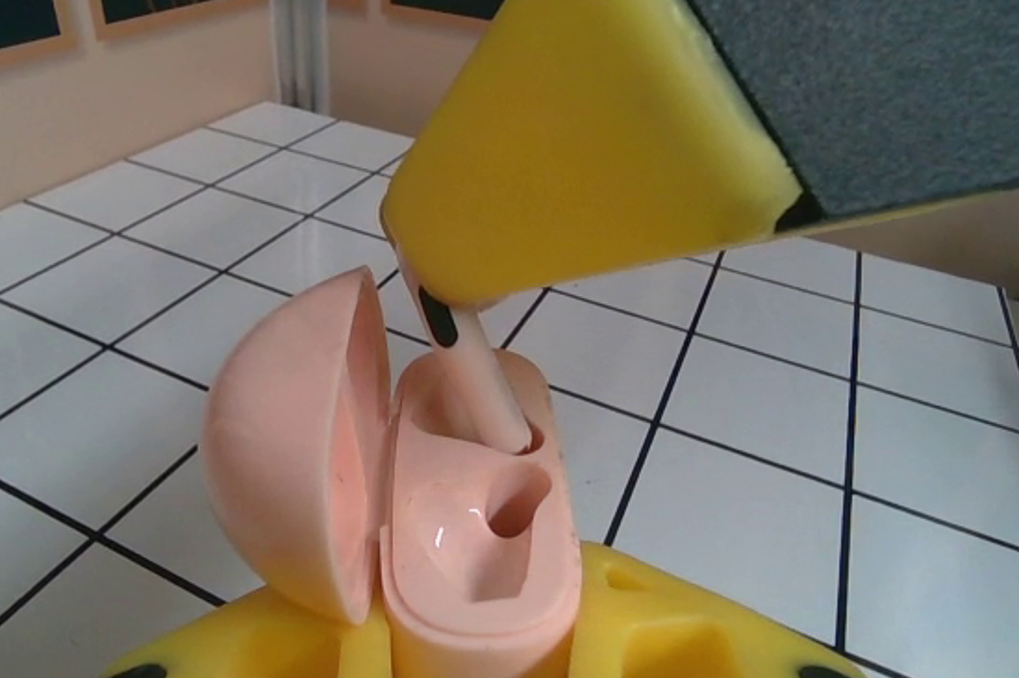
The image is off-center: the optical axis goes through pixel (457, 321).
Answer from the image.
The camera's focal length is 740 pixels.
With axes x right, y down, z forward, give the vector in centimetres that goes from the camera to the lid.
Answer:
[-1.5, 0.8, 6.8]
